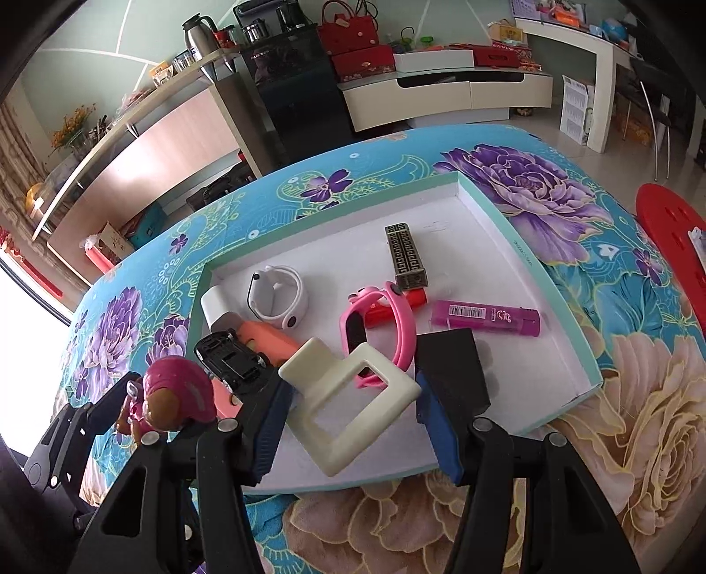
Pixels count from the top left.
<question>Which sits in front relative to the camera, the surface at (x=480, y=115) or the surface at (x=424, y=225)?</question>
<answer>surface at (x=424, y=225)</answer>
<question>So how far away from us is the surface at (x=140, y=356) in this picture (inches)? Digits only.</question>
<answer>10.4</answer>
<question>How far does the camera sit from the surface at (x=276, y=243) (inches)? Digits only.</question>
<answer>10.6</answer>
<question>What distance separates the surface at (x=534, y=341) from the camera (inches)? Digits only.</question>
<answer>6.3</answer>
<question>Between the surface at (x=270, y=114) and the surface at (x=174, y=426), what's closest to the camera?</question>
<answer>surface at (x=174, y=426)</answer>
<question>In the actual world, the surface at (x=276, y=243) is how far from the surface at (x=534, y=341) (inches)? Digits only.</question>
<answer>9.9</answer>
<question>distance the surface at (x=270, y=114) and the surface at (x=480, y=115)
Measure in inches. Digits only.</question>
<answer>44.0</answer>
